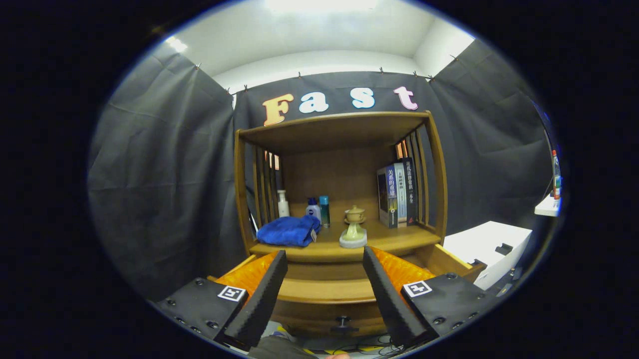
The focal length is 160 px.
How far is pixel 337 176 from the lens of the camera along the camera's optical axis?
2.508 ft

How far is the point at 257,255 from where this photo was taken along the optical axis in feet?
1.377

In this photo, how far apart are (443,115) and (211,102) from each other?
2.311m

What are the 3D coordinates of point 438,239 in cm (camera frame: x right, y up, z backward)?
(32.0, -17.2, -35.1)

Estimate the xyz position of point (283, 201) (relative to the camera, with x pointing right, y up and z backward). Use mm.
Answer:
(-172, -76, -679)

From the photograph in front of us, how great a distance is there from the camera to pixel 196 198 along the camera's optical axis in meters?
0.755

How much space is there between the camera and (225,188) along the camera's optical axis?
107.7 centimetres

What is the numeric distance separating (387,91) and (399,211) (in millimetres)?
1529

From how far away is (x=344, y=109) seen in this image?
135.1 cm

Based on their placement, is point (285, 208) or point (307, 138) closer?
point (307, 138)

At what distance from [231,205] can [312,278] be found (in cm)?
95.1

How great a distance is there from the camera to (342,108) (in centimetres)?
135.3

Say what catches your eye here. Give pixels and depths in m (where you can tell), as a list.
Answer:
- folded blue towel [289,231]: 0.459 m
- wooden drawer [326,294]
- dark knob [343,319]
- pale ceramic cup [354,216]: 0.654 m
- countertop [394,239]: 0.433 m
- cabinet [339,199]: 0.762 m

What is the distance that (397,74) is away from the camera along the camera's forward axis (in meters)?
1.374

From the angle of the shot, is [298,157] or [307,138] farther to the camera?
[298,157]

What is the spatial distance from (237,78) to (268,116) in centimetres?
119.2

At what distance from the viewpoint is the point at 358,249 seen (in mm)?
397

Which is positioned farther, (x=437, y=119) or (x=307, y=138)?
(x=437, y=119)
